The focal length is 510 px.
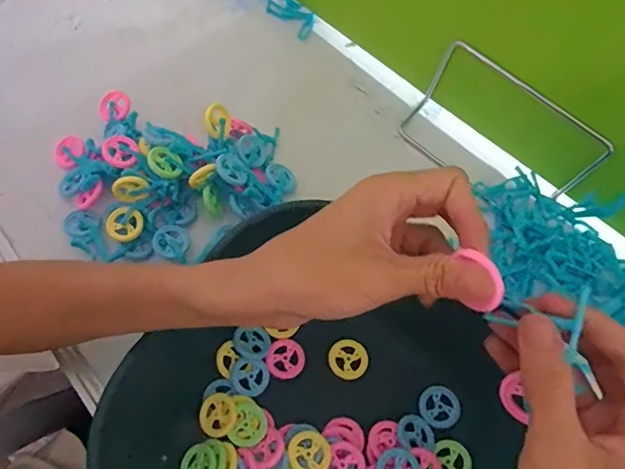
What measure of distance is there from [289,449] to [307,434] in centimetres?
1.6

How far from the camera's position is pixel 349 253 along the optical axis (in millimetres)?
236

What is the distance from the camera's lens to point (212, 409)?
36.4 cm

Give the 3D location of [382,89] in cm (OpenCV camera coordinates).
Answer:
(6.6, -13.9, 50.1)

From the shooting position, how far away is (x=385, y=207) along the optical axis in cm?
24.3

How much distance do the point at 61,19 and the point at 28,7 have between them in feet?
0.136

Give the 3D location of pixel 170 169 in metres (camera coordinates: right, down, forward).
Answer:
(-0.116, -0.053, 0.407)

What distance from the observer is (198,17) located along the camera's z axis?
0.516 meters

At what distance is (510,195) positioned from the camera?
0.446 meters

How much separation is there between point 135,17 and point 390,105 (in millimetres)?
273

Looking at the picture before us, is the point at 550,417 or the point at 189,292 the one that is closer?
the point at 550,417

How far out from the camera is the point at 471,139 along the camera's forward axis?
19.41 inches

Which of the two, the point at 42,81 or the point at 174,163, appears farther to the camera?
the point at 42,81

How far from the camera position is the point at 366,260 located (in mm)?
237

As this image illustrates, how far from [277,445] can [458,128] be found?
327 mm

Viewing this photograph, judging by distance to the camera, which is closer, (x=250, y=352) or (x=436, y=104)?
(x=250, y=352)

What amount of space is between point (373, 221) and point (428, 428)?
0.700 feet

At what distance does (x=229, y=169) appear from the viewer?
16.23 inches

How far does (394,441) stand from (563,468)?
0.171 m

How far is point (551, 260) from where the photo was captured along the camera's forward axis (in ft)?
1.418

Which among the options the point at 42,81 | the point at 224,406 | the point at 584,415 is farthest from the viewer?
the point at 42,81

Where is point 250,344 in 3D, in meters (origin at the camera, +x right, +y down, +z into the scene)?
(-0.047, 0.084, 0.385)

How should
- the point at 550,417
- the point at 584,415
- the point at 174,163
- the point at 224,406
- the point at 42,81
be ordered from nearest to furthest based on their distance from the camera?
the point at 550,417
the point at 584,415
the point at 224,406
the point at 174,163
the point at 42,81
